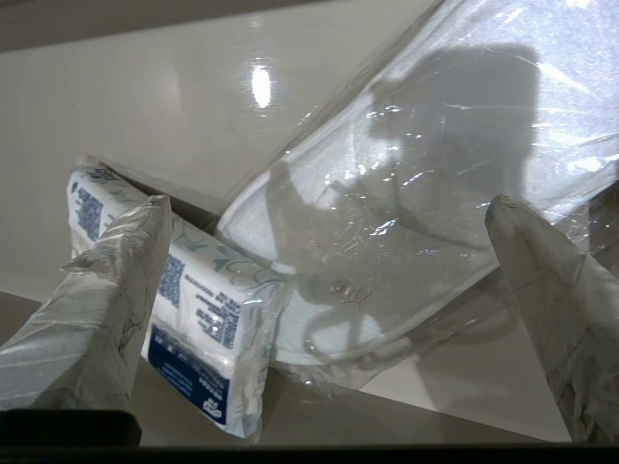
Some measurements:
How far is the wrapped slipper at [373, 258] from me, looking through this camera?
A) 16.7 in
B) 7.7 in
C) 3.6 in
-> B
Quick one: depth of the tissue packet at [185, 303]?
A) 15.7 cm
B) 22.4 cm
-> B
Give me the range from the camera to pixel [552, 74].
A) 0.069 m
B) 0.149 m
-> B
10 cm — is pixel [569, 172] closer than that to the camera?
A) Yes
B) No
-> B
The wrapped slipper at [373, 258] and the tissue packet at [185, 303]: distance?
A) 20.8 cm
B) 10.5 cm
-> B
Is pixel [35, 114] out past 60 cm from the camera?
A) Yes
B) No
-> B
